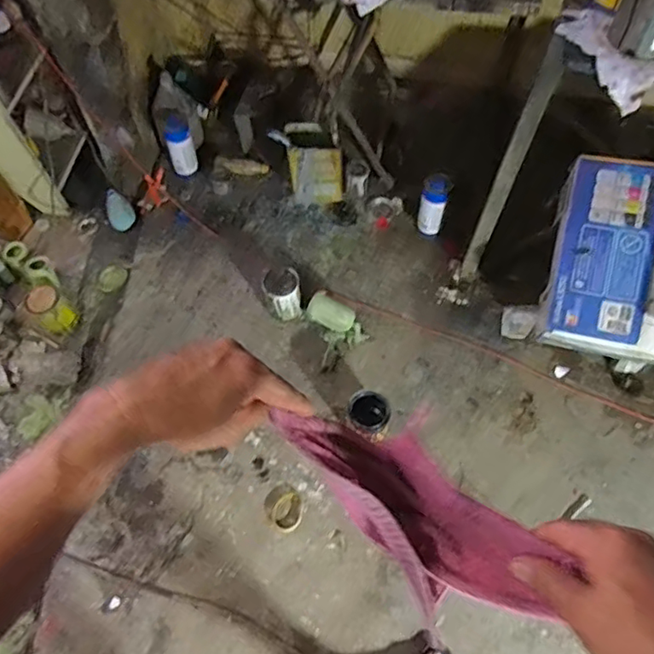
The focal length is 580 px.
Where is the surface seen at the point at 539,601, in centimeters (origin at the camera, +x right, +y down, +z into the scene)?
(16.4, 21.2, 44.7)

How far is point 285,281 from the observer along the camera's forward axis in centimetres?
159.0

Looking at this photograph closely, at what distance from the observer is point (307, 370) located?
1.62 metres

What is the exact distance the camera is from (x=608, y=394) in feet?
5.13

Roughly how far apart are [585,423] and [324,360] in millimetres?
715

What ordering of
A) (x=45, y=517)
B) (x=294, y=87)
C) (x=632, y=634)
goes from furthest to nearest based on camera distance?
(x=294, y=87) > (x=45, y=517) > (x=632, y=634)

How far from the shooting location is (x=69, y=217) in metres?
1.91

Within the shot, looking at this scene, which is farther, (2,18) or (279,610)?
(2,18)

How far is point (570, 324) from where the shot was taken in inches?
52.68

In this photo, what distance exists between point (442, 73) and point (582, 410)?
1267 mm

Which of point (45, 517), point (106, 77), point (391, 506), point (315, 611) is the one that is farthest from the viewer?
point (106, 77)

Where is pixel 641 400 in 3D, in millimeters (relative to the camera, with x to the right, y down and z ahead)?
(843, 196, 1547)

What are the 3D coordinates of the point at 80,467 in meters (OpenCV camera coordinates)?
(-0.163, 0.093, 0.386)

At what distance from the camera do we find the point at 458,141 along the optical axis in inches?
85.85

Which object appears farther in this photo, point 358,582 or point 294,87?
point 294,87

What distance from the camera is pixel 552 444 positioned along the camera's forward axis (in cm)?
150.9

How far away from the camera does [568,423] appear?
1.53m

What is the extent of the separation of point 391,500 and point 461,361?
1.09 m

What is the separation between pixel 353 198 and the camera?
186.7 centimetres

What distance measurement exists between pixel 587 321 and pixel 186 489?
1.05 m

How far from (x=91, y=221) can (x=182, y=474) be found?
0.91m

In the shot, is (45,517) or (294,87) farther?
(294,87)

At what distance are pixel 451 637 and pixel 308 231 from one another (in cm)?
118.0
